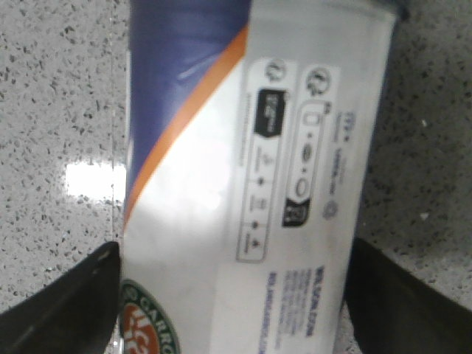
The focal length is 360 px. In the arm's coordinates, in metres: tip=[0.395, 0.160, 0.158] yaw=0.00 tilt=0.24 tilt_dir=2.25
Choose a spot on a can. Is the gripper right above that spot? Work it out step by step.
Can: at (254, 95)
Spot straight below the gripper: (242, 268)
Offset right in the picture ≈ 0.008 m
Offset up in the picture ≈ 0.054 m
Picture right, in the arm's axes = (cos(yaw), sin(yaw)) = (cos(0.00), sin(0.00)) = (1.000, 0.000)
Picture up, in the arm's axes = (-sin(yaw), cos(yaw)) = (0.000, 1.000)
Move = offset right × picture right + offset up × picture up = 0.008 × (1.000, 0.000) + 0.054 × (0.000, 1.000) = (0.008, 0.054) m
New position = tip + move = (0.395, 0.160) + (0.008, 0.054) = (0.403, 0.214) m
Distance to move = √(0.008² + 0.054²) = 0.055 m
Lined up (within 0.02 m)? 0.055 ≥ 0.02, so no
